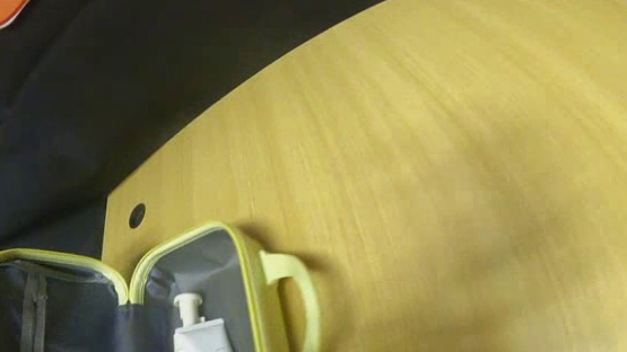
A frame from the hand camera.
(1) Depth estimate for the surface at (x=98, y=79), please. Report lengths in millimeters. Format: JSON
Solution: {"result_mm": 452}
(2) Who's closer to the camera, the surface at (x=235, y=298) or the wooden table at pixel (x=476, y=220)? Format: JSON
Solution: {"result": "wooden table at pixel (x=476, y=220)"}
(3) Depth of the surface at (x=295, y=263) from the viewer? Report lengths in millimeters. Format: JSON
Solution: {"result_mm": 330}
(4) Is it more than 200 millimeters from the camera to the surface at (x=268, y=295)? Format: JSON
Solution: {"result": true}
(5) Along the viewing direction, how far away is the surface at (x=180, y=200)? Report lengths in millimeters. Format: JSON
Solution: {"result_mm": 566}
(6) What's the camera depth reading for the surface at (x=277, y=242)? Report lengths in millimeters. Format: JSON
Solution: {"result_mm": 424}
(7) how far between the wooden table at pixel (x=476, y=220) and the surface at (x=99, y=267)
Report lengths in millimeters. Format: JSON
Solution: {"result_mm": 465}
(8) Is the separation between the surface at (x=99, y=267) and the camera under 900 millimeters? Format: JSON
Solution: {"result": true}
